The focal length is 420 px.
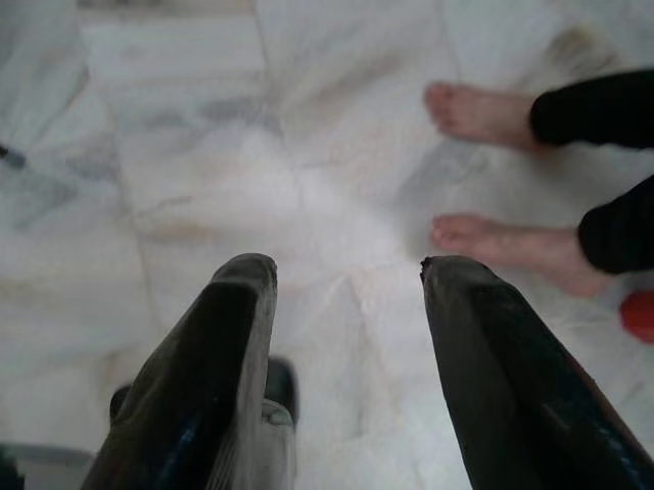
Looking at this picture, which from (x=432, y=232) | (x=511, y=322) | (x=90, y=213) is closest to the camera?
(x=511, y=322)

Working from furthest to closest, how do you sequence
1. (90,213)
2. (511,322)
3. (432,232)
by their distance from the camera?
(90,213) → (432,232) → (511,322)

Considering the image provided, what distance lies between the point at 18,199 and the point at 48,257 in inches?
4.47

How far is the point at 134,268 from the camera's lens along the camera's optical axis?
25.92 inches

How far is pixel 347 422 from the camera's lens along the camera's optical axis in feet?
2.046

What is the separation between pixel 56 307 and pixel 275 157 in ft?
1.383

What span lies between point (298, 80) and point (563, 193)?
501 millimetres

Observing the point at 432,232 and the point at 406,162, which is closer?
the point at 432,232

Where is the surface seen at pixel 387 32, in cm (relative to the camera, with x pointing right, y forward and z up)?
(10.9, 71.9, 36.6)

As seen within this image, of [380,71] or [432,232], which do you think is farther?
[380,71]

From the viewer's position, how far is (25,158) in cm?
69.0

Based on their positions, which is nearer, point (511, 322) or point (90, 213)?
point (511, 322)

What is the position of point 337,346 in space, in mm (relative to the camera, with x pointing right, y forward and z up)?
(18, 639, -164)

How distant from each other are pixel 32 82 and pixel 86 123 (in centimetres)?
13.4

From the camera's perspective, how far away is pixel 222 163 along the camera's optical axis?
2.241 ft

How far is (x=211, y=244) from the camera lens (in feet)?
2.176

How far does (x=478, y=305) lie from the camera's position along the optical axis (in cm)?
7.0

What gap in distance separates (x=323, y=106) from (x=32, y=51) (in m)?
0.533

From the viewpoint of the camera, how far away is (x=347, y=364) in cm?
63.5

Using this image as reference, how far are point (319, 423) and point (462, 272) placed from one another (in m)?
0.606

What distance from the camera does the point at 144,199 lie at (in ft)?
2.214

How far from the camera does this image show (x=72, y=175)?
683mm

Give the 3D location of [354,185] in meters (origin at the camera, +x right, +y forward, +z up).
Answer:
(0.046, 0.679, 0.091)
